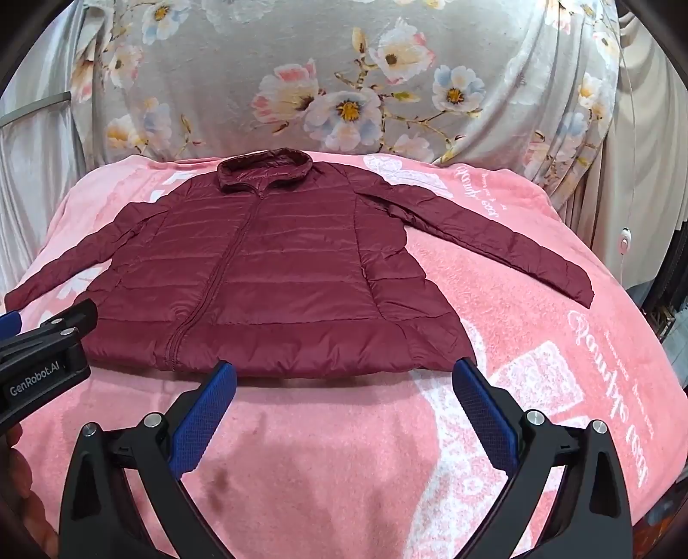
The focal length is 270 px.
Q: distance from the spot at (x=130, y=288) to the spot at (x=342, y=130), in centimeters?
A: 64.3 cm
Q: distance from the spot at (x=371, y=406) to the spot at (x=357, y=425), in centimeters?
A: 2.0 cm
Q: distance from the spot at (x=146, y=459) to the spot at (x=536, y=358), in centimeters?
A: 32.9 cm
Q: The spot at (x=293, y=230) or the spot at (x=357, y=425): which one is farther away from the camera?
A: The spot at (x=293, y=230)
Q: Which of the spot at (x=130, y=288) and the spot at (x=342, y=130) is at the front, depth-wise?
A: The spot at (x=130, y=288)
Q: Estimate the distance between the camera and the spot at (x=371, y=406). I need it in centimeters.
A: 20.1 cm
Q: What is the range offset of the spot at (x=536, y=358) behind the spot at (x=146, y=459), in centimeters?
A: 19.0 cm
